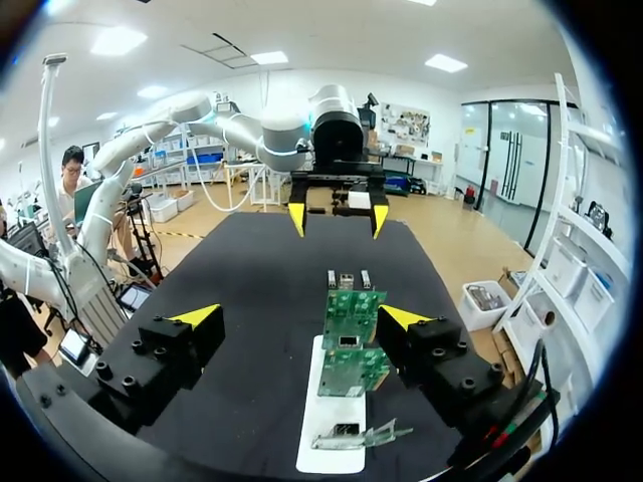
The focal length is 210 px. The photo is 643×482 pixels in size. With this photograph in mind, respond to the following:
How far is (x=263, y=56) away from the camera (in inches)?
103.23

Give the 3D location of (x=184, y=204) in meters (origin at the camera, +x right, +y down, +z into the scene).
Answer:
(-1.914, -0.452, 2.897)

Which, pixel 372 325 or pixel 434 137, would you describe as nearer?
pixel 372 325

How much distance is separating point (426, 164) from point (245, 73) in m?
4.218

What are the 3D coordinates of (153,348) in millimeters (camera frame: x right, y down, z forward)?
(-61, 46, 58)

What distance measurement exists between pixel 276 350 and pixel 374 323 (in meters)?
0.161

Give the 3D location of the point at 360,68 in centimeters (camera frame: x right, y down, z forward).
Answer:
(103.5, -322.1, 312.9)

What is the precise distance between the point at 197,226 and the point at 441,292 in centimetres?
259.7

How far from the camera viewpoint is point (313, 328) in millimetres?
340

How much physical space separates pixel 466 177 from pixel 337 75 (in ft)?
10.943

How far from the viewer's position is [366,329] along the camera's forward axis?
24.3 centimetres

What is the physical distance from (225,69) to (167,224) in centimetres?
315.2

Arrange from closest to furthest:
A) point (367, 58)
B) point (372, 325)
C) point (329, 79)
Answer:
1. point (372, 325)
2. point (367, 58)
3. point (329, 79)

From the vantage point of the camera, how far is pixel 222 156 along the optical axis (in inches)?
154.53

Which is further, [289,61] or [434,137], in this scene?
[434,137]

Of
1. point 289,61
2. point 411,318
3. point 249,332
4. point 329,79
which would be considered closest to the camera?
point 411,318

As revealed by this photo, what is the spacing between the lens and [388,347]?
8.4cm

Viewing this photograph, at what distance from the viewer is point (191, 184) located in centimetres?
430.3

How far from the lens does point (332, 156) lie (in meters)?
0.289

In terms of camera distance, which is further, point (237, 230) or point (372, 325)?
point (237, 230)

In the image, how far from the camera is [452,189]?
364.2cm

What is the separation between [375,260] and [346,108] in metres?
0.373

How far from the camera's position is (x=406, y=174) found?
3683mm
